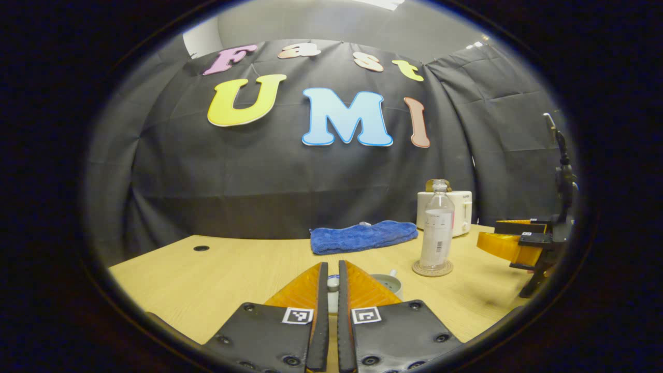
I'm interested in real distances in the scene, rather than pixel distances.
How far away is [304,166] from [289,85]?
0.458m

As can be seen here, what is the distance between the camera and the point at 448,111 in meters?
0.706

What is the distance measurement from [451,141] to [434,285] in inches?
34.16

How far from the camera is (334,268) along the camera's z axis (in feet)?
1.170

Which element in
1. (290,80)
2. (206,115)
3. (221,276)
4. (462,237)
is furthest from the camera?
(290,80)

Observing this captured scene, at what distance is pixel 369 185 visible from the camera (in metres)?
0.661

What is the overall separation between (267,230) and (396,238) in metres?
0.469

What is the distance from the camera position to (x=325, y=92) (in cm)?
63.3

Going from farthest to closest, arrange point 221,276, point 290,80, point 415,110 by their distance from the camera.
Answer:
point 415,110 → point 290,80 → point 221,276

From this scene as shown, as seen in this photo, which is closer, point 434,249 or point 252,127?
point 434,249

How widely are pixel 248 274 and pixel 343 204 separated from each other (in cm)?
45.1

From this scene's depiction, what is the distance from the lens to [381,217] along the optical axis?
2.223ft

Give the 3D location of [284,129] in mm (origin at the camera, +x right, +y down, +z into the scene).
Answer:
(-178, -273, 594)

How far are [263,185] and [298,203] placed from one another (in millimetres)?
151

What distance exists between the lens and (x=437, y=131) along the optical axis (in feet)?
2.412

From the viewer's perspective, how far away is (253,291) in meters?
0.228

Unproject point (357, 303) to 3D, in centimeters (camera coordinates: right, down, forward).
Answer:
(1.5, 6.8, 6.8)

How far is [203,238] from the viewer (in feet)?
1.652

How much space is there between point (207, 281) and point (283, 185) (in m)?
0.449

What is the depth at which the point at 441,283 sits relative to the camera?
212mm

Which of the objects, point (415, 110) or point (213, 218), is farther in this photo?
point (415, 110)

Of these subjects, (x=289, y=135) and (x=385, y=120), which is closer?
(x=289, y=135)

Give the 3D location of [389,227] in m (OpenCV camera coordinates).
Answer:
(0.227, 0.158, 0.592)
